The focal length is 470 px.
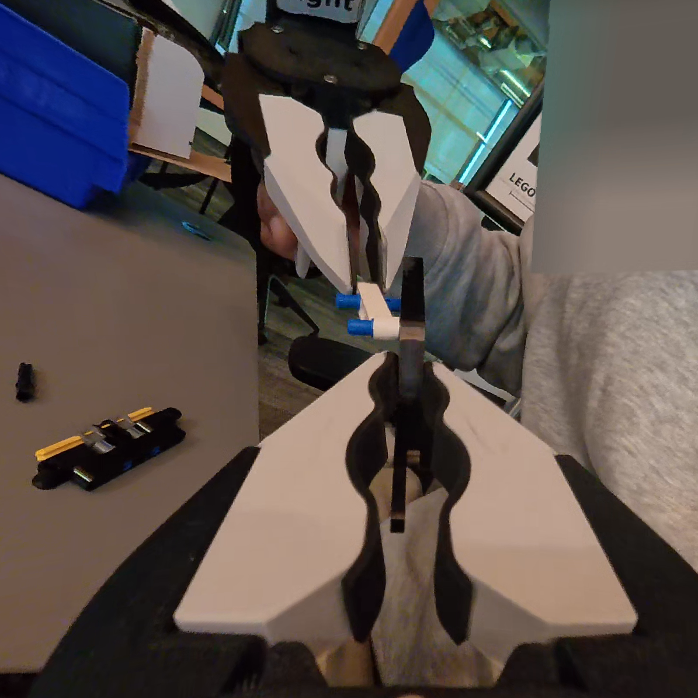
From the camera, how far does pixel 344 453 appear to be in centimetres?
9.3

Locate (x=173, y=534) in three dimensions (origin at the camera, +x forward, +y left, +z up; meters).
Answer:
(0.079, 0.028, -0.031)

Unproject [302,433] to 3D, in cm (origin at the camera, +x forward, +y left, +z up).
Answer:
(10.0, 0.9, -1.9)

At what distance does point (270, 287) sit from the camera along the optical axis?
249.2 centimetres

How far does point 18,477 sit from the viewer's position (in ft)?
0.581

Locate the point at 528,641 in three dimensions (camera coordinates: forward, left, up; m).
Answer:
(0.058, -0.025, -0.041)

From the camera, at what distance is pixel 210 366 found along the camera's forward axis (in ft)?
1.022

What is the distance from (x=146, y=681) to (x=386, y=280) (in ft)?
0.468

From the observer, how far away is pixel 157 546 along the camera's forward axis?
77 mm

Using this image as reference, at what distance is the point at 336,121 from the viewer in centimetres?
24.2

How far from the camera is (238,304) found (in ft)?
1.406

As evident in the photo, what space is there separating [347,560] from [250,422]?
21.6cm

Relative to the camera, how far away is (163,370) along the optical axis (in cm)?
28.1

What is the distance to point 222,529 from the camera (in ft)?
0.256
